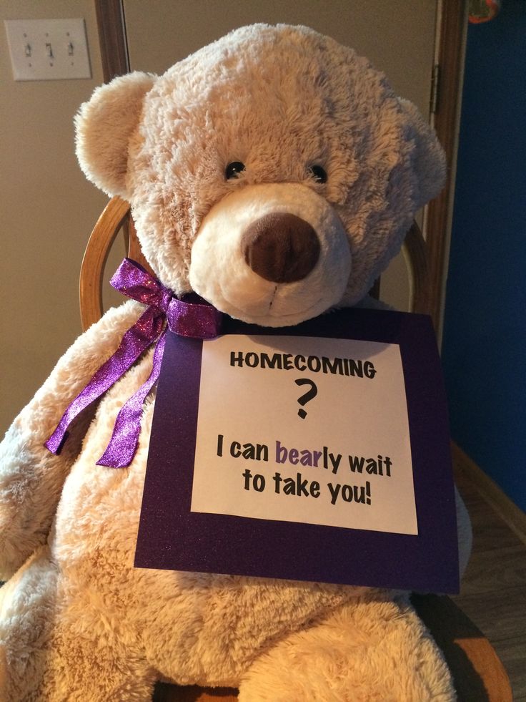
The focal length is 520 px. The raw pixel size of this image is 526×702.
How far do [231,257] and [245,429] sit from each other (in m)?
0.16

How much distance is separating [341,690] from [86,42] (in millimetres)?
1206

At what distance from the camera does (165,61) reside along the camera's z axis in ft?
3.70

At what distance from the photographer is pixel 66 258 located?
1.24 m

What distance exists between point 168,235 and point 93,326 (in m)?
0.21

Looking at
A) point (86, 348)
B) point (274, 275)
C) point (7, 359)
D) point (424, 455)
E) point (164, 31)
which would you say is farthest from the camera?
point (7, 359)

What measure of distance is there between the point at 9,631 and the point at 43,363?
0.94m

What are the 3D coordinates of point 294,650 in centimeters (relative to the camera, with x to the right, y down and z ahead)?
(3, 27, 48)

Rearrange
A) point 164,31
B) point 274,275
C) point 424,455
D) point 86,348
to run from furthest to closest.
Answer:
point 164,31 > point 86,348 > point 424,455 > point 274,275

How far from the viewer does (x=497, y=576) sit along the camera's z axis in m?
1.29

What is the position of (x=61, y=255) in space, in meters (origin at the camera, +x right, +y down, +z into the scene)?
(-0.47, -0.23, 1.23)

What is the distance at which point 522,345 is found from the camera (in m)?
1.29

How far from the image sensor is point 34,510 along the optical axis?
580mm

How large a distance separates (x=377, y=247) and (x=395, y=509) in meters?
0.24

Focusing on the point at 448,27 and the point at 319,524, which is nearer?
the point at 319,524

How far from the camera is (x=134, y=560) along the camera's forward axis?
0.45 metres

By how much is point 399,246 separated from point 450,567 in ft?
1.01

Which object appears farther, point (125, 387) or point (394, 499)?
point (125, 387)

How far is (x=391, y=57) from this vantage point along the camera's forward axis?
1.22 meters

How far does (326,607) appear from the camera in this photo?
1.60 ft

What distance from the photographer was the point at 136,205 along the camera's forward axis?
0.51 meters

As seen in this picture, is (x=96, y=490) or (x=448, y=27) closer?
(x=96, y=490)

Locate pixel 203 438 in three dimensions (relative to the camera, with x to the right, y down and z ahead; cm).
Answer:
(-6, 8, 49)
